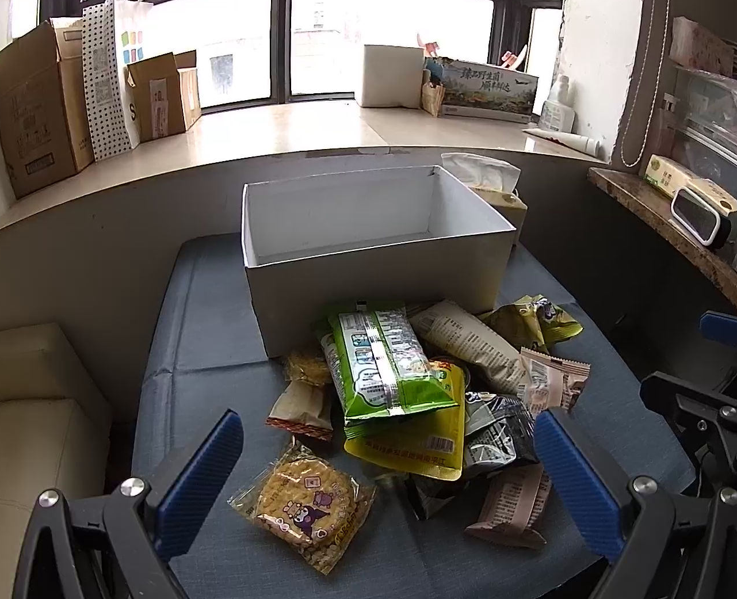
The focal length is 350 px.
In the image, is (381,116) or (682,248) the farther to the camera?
(381,116)

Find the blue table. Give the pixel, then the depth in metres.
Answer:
(213, 324), 0.412 metres

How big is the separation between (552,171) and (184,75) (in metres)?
0.888

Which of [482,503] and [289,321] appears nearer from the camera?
[482,503]

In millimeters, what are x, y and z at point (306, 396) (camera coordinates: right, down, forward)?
(-58, 89, 314)

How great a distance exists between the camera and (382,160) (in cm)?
57.0

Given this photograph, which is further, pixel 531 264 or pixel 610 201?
pixel 610 201

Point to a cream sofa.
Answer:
(0, 416)

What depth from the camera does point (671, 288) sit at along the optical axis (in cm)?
97.2

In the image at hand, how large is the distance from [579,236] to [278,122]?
2.562 ft

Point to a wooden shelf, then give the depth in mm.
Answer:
(685,238), 432 mm

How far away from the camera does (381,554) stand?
224 millimetres

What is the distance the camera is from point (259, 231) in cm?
48.9

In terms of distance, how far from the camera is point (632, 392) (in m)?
0.333

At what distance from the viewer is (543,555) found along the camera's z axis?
0.210m

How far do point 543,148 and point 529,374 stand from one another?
0.598 m

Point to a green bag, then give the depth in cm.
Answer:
[386, 365], 26.6 cm

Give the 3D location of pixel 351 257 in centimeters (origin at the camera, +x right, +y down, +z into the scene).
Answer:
(-1.6, -3.8, 32.4)

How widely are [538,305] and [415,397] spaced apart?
19.7cm

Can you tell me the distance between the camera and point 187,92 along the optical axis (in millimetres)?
704

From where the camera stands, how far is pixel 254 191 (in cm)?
45.3

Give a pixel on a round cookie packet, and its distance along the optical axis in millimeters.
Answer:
(305, 503), 242 millimeters

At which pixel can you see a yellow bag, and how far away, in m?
[426,439], 0.252 m
